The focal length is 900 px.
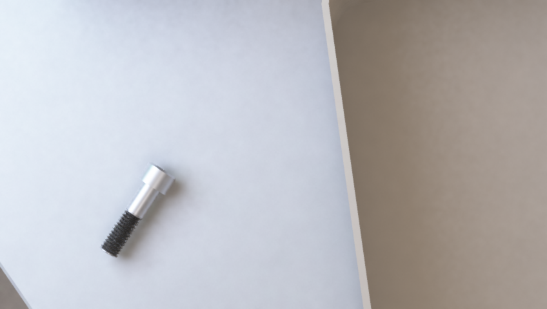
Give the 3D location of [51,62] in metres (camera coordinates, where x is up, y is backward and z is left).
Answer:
(0.047, -0.455, 0.112)

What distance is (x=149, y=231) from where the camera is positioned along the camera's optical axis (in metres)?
0.436

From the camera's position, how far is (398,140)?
42.6cm

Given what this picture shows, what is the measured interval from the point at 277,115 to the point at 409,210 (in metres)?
0.079

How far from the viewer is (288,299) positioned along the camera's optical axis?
424mm

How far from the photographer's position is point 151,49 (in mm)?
451

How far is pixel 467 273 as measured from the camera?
0.413 metres

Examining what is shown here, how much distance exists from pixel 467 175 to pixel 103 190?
0.577 feet

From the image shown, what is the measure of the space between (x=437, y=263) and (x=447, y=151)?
5.3 cm

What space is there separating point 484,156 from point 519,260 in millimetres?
50

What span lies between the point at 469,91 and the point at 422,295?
0.325 feet

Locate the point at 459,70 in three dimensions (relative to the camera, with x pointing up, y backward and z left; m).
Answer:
(0.040, -0.428, -0.089)

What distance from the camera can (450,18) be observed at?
0.433 m

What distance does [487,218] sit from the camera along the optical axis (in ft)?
1.364

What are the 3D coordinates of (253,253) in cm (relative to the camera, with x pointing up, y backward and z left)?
(-4.8, -42.9, 0.9)

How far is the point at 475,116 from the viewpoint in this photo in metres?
0.424

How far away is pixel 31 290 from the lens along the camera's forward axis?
17.22 inches

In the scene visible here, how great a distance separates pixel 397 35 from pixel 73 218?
18.1cm
